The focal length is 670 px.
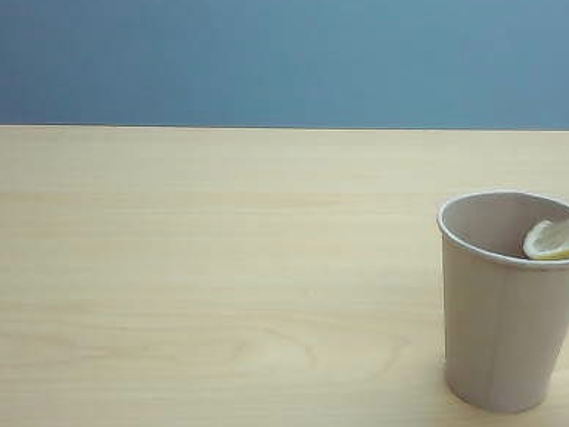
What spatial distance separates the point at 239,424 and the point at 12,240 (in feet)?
0.879

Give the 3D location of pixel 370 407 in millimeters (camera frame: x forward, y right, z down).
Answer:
(332, 43, 98)

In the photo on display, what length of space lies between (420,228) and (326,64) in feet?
0.880

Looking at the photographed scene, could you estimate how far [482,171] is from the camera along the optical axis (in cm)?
60.9

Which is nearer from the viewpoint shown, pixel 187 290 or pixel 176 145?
pixel 187 290

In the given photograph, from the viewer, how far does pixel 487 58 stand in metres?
0.689

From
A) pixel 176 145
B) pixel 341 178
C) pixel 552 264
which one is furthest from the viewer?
pixel 176 145

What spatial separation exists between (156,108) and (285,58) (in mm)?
150

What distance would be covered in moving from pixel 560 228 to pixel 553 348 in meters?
0.057

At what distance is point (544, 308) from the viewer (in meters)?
0.288

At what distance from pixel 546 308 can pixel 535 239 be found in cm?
4.0

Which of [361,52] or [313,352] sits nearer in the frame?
[313,352]

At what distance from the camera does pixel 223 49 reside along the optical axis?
708 millimetres

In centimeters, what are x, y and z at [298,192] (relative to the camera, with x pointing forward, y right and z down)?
(57.8, 1.2, -1.8)

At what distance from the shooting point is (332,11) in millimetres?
683

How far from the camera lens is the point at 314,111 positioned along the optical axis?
0.728 metres

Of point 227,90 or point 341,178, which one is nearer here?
point 341,178

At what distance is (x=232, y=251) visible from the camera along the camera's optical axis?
1.591ft

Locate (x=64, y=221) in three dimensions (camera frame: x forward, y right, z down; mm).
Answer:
(536, -170, 7)

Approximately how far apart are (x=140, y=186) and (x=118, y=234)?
91 millimetres

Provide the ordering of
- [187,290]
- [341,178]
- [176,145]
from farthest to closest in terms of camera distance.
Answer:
[176,145] > [341,178] > [187,290]

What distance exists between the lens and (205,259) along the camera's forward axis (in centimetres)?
47.5

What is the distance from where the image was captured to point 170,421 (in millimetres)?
330
